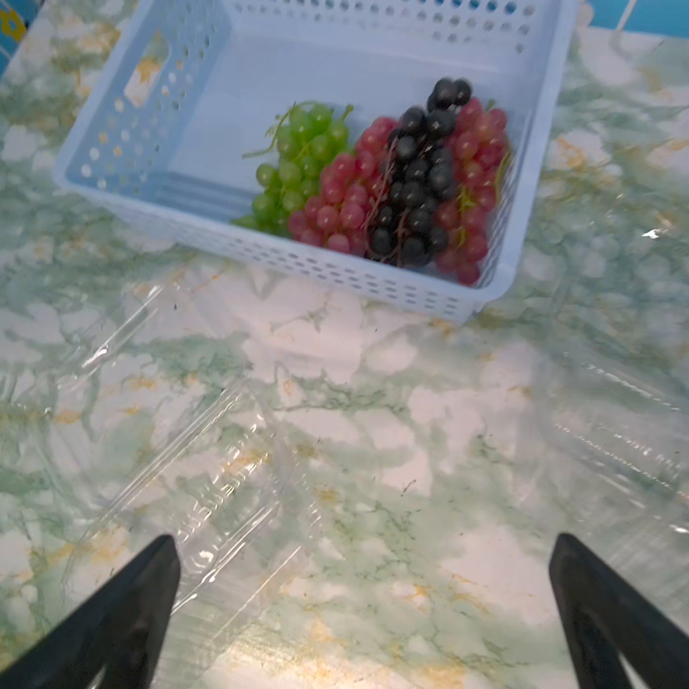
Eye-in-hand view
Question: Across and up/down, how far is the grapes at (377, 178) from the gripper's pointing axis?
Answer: 16 mm right and 56 mm up

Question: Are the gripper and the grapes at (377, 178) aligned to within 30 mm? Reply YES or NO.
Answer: NO

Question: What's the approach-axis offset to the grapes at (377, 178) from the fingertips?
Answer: 267 mm

